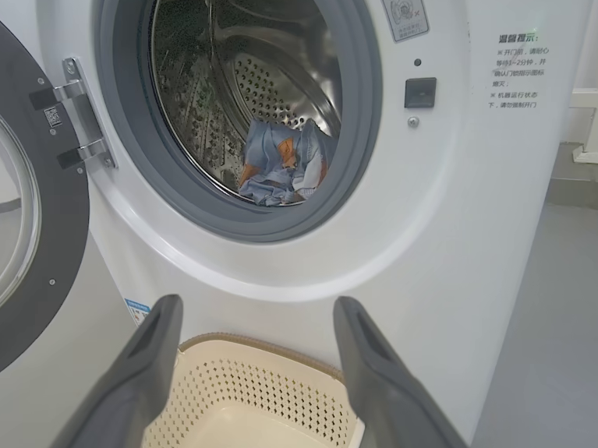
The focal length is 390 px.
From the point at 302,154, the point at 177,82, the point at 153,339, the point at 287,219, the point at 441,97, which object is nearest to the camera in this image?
the point at 153,339

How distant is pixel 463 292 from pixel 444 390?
0.477 feet

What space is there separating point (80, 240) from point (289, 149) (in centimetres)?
31.2

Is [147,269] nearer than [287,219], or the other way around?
[287,219]

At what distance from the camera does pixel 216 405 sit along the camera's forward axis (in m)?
0.593

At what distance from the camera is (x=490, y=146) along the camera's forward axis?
0.306 metres

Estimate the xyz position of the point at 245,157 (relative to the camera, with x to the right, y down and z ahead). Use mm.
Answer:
(-78, -92, 547)

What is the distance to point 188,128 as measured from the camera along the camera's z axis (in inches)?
27.90

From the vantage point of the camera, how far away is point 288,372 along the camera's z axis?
0.528 m

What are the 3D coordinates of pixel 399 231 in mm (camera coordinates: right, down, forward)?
(94, 8, 384)

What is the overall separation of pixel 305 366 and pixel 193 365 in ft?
0.587

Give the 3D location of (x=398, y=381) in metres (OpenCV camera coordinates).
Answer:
(0.020, 0.031, 0.076)

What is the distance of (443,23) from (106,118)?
39.0 cm

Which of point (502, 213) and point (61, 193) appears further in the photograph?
point (61, 193)

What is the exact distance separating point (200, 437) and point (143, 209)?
1.209ft

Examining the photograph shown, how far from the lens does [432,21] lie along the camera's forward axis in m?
0.300

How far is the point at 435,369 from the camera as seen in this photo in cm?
43.2

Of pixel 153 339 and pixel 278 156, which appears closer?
pixel 153 339

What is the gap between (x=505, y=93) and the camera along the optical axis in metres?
0.287

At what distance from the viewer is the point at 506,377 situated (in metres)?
0.622

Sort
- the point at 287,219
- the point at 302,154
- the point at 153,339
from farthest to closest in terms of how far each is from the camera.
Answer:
the point at 302,154 → the point at 287,219 → the point at 153,339

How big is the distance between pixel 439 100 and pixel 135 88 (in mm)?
356

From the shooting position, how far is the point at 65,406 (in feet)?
2.016
